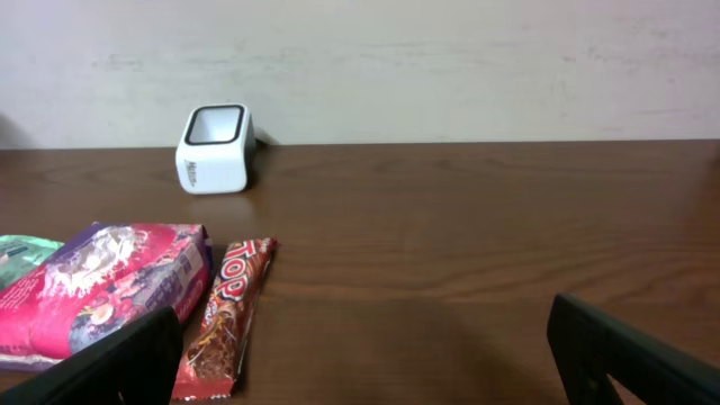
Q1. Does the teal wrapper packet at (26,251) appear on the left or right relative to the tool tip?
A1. The teal wrapper packet at (26,251)? left.

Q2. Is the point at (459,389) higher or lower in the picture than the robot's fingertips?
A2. In the picture, the point at (459,389) appears lower than the robot's fingertips.

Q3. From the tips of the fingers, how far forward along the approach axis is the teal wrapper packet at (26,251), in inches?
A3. Roughly 8.2 in ahead of the tips.

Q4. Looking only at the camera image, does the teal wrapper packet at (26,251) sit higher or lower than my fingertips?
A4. In the camera image, the teal wrapper packet at (26,251) appears higher than the fingertips.

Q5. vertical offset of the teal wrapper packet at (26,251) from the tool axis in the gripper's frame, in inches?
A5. Move the gripper 4.3 in down.

